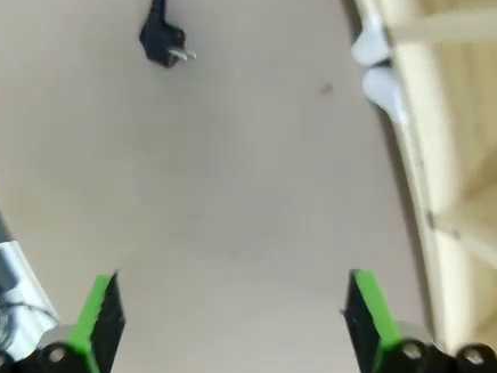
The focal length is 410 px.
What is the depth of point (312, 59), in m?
0.399
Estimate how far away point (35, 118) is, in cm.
36.8
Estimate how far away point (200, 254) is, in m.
0.423
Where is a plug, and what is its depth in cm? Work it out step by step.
Position in the image: (161, 39)
Opposite edges: (140, 40), (172, 25)
Size in the image = √((172 − 140)² + (40 − 25)²) = 35 px
True size ≈ 3.2 cm
Distance = focal length × true size / size in the image = 410 × 3.2 / 35 = 37.5 cm
